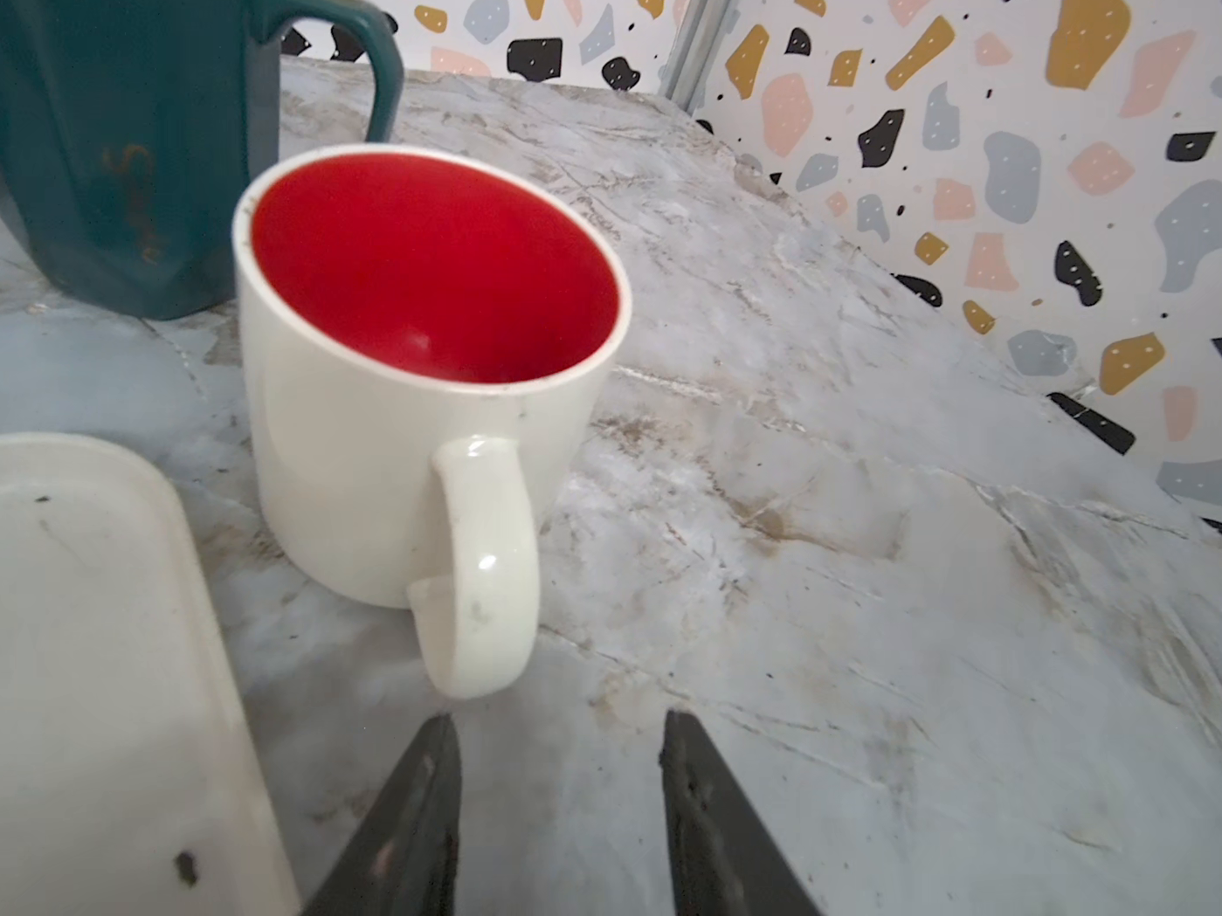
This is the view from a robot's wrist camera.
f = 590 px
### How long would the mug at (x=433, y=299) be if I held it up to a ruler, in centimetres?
10.8

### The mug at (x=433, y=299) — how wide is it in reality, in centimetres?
6.8

